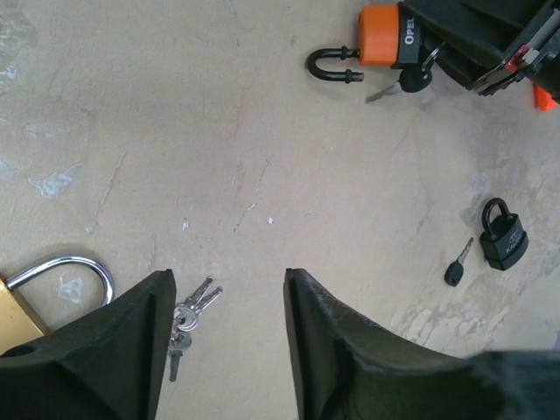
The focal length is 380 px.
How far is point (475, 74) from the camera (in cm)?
28.3
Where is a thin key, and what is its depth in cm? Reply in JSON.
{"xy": [388, 91], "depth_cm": 33.0}
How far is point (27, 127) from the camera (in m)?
0.210
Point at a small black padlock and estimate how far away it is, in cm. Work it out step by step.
Position in the image: (503, 240)
Endpoints: (481, 242), (521, 223)
Size in the image = √((521 - 481)² + (242 - 223)²) = 44 px
Physical size ≈ 5.3 cm
Depth = focal length × physical size / size in the image = 380 × 5.3 / 44 = 45.8 cm
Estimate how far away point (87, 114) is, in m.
0.222
